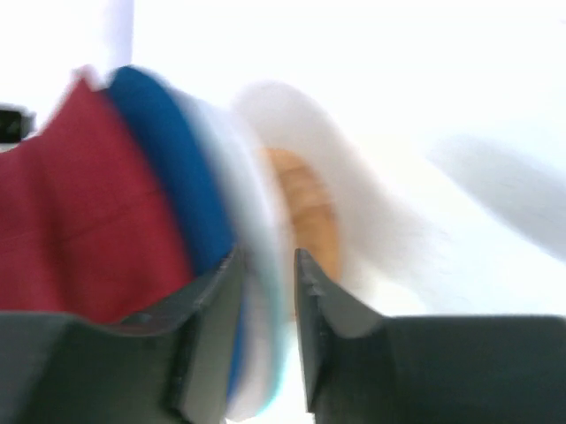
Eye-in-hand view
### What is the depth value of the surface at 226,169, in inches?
6.4 in

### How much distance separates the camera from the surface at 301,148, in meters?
0.269 m

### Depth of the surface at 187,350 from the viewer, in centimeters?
6.2 cm

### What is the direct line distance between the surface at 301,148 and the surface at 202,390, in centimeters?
21.6 cm

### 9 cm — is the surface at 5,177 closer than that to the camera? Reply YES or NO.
NO

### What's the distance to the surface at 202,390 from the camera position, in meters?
0.075 m

